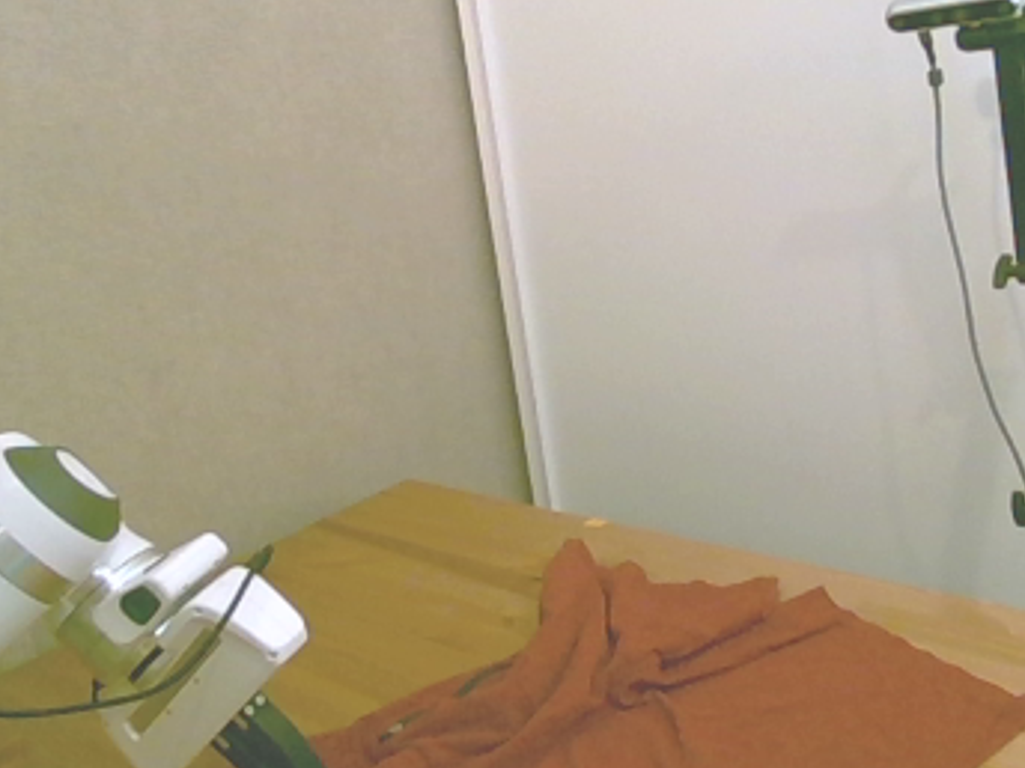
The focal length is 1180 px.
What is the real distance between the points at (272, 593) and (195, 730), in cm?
12.3
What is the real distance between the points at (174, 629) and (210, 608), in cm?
3.8
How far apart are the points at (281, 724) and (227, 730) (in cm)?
3.7
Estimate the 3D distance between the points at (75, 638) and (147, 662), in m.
0.049
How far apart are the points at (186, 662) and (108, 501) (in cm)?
13.0
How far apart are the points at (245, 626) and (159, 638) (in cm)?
6.9
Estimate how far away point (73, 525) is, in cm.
71.4
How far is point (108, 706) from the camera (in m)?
0.842
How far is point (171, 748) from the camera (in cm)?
83.2
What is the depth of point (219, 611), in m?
0.757
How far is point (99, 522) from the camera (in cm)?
73.3
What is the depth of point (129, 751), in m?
0.852
